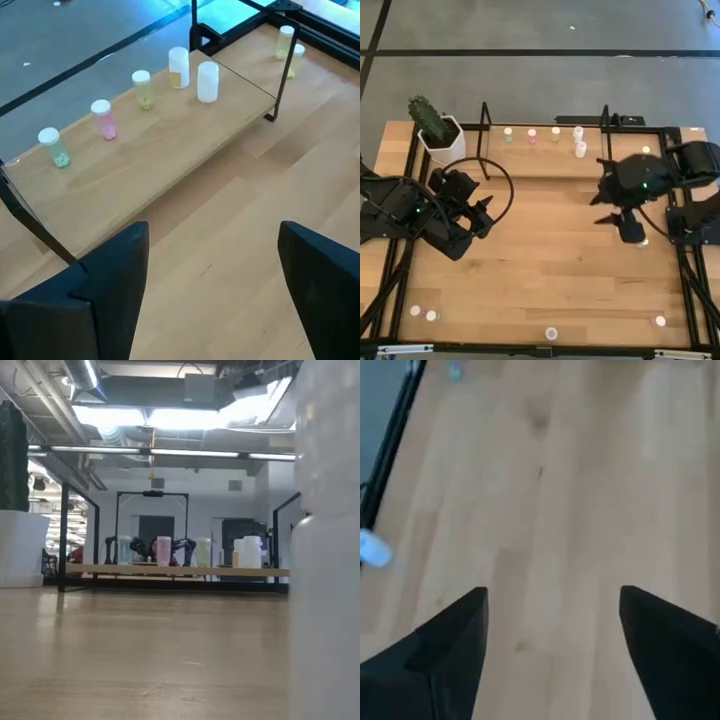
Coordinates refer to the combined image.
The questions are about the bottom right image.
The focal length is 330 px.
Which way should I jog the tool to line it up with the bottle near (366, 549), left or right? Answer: Left
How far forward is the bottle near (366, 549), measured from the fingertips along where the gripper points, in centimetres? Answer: 29.5 centimetres
